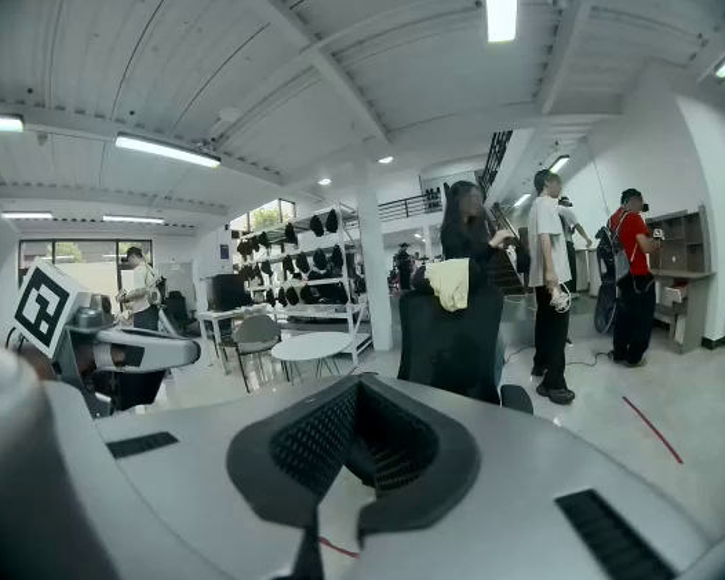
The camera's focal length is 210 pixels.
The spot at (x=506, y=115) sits 1693 mm from the camera.
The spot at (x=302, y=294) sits 2552 mm from the camera.
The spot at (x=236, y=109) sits 1283 mm from the camera.
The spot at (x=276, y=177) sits 3174 mm from the camera.
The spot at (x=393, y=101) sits 1770 mm from the camera.
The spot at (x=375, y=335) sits 2834 mm from the camera.
